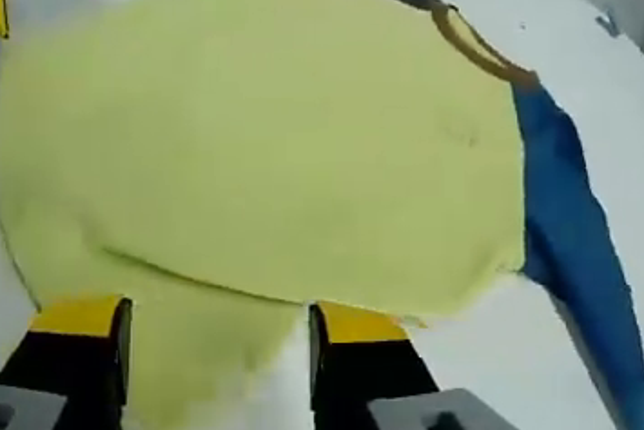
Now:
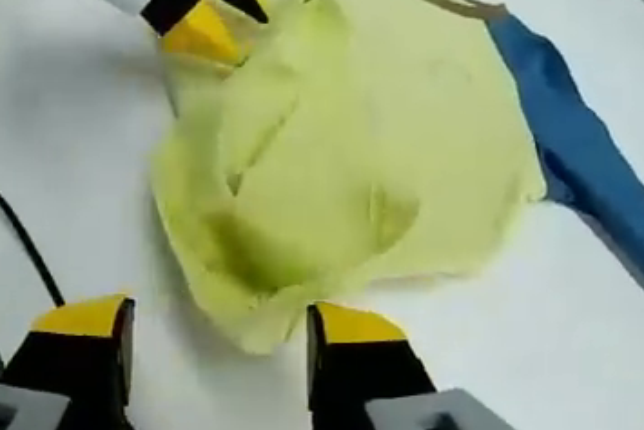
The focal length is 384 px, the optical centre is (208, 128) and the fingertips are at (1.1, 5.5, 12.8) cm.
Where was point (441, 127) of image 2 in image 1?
[433, 177]
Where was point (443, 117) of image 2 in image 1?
[439, 167]
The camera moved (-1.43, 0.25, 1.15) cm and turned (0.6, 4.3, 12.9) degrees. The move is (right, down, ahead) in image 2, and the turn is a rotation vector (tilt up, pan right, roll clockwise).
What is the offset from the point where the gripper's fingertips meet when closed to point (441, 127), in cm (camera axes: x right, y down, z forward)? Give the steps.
Match in image 1: (433, 177)
Lens distortion: noticeable, but triangulation still works here
Corrected for the turn = (433, 177) rotated by (-0.6, -4.3, -12.9) degrees = (402, 133)
Shift in x = 402 - 441 = -39 px
Pixels from centre = 402 - 208 = 194 px
Depth = (focal length · move right - pixels from centre · move ahead) / shift = (384 · (-1.43) - 194 · 1.15) / (-39) = (-549.12 - 223.1) / (-39) = -772.22 / (-39) = 19.8 cm
Right of the camera ≈ 13.9 cm
Down from the camera ≈ -0.1 cm
From the fingertips = (right, down, depth) - fingertips = (13.9, -0.1, 19.8) - (1.1, 5.5, 12.8) = (12.8, -5.6, 7.0) cm
Between the fingers? no
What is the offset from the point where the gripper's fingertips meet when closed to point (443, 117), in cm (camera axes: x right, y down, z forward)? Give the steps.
Match in image 1: (439, 167)
Lens distortion: noticeable, but triangulation still works here
Corrected for the turn = (439, 167) rotated by (-0.6, -4.3, -12.9) degrees = (405, 122)
Shift in x = 405 - 443 = -38 px
Pixels from centre = 405 - 208 = 197 px
Depth = (focal length · move right - pixels from centre · move ahead) / shift = (384 · (-1.43) - 197 · 1.15) / (-38) = (-549.12 - 226.55) / (-38) = -775.67 / (-38) = 20.4 cm
Right of the camera ≈ 14.4 cm
Down from the camera ≈ -0.7 cm
From the fingertips = (right, down, depth) - fingertips = (14.4, -0.7, 20.4) - (1.1, 5.5, 12.8) = (13.3, -6.2, 7.6) cm
Between the fingers? no
